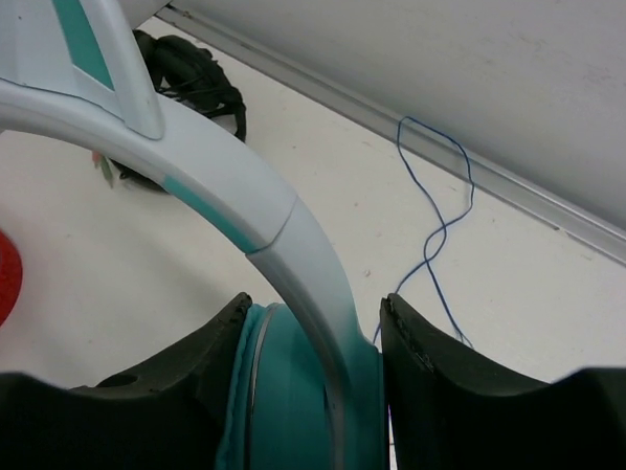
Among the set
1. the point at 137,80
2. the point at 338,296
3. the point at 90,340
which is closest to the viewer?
the point at 137,80

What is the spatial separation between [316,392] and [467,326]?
1.067ft

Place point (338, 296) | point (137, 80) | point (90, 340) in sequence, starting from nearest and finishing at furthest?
point (137, 80) < point (338, 296) < point (90, 340)

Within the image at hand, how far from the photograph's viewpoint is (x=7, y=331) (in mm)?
401

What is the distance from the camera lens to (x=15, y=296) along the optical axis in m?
0.412

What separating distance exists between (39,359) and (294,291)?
404mm

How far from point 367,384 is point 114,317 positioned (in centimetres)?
36.4

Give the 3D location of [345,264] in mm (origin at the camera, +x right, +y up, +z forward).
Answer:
(34, -30, 426)

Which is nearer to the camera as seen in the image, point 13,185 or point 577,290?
point 577,290

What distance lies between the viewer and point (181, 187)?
8.1 centimetres

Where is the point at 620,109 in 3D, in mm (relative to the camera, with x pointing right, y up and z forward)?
(293, 120, 383)

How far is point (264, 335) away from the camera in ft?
0.394

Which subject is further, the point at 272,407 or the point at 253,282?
the point at 253,282

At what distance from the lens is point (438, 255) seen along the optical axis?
0.429 meters

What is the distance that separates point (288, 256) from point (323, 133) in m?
0.431

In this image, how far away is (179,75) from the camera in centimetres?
45.0

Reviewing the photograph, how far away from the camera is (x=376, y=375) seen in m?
0.112

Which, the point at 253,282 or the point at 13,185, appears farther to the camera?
the point at 13,185

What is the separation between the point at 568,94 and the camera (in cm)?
40.2

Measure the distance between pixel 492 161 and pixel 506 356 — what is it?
250 mm

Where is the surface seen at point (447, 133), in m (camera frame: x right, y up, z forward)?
(0.173, 0.130, 0.525)

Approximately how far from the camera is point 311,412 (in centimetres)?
10.8

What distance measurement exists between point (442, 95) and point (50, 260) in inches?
18.78
